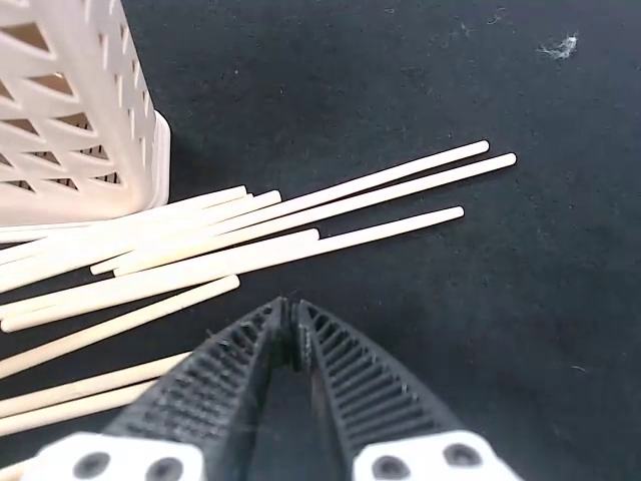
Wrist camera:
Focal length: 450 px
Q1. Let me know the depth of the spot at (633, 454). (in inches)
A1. 6.4 inches

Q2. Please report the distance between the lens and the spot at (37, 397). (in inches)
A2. 6.5 inches

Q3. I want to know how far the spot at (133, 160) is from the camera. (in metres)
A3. 0.170 metres

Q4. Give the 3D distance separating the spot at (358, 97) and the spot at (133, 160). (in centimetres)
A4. 11.7 centimetres

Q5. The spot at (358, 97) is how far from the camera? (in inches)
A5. 9.2 inches

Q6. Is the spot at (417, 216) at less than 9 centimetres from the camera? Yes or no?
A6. no

